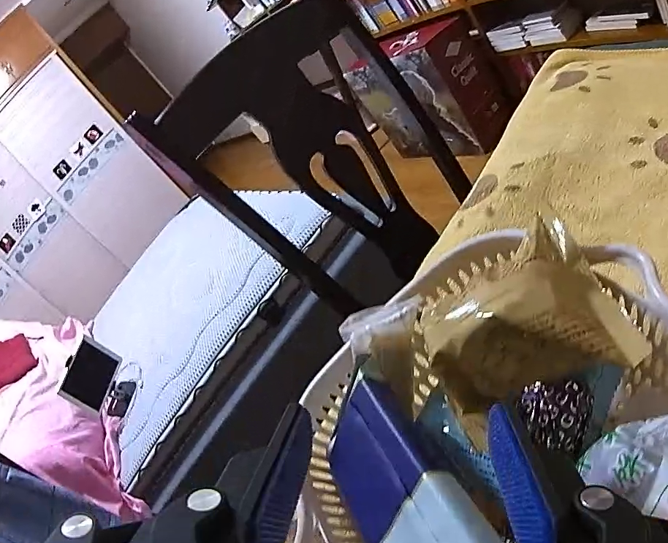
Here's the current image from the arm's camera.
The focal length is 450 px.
Along the viewing direction, how far away is the spot at pixel column 555, row 288? approximately 14.5 centimetres
Which one is farther, camera-wise: the spot at pixel column 655, row 483 or the spot at pixel column 26, row 402? the spot at pixel column 26, row 402
What depth does the camera see the spot at pixel column 609, row 219 at? approximately 25.0 centimetres
quick check: the spot at pixel column 341, row 65 or the spot at pixel column 313, row 104 closer to cam? the spot at pixel column 313, row 104
